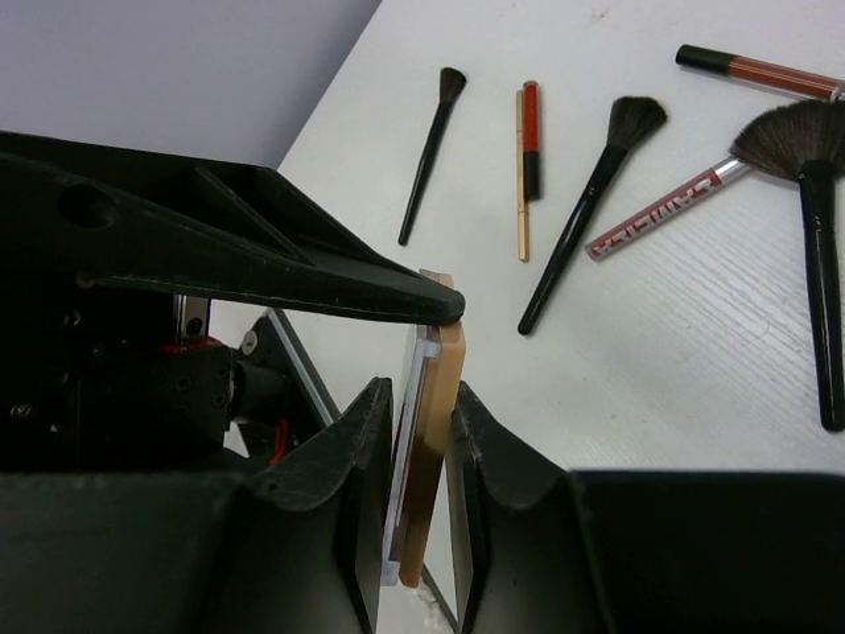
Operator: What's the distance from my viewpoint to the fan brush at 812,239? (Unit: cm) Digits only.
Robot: 28.4
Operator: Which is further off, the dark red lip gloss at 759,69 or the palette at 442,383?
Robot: dark red lip gloss
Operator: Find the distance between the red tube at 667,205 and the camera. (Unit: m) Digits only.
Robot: 0.339
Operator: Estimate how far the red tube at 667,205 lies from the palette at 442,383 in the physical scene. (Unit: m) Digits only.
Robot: 0.288
